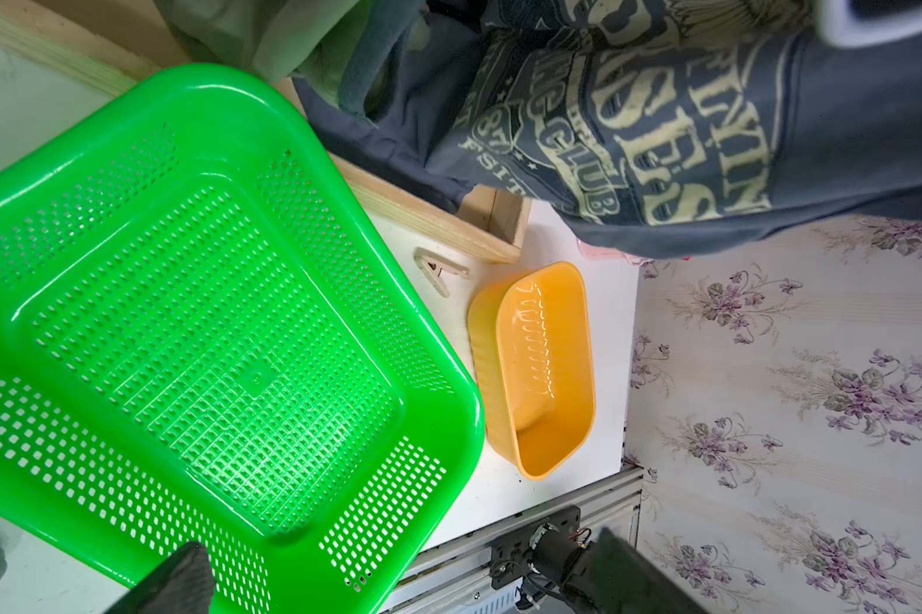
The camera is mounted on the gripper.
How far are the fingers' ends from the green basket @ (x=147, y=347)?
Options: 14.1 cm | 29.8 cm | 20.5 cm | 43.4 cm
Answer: 29.8 cm
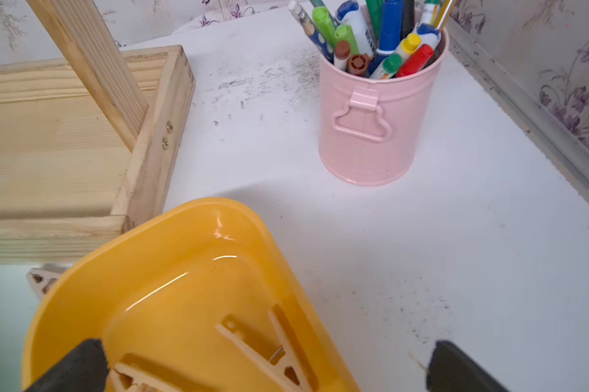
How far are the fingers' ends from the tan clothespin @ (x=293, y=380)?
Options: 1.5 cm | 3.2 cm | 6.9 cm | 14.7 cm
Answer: 14.7 cm
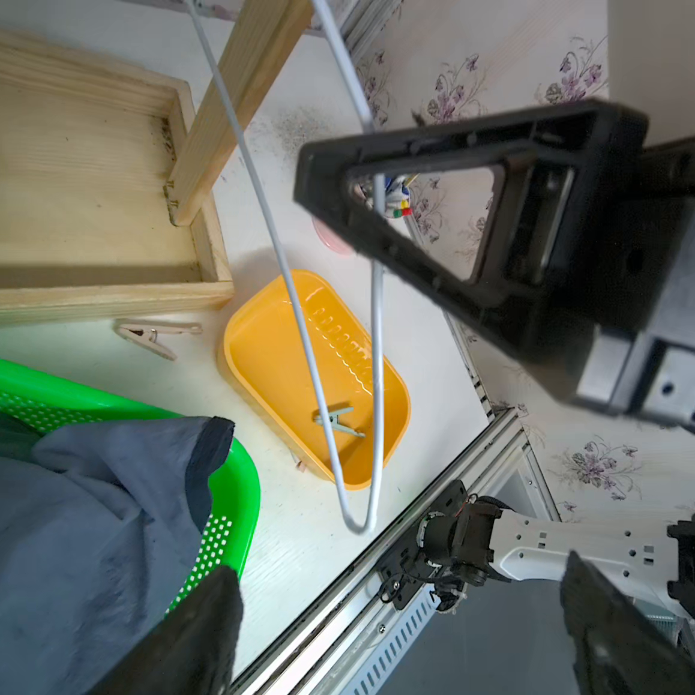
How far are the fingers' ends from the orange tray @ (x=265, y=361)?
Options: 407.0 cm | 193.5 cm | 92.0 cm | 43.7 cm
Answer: 43.7 cm
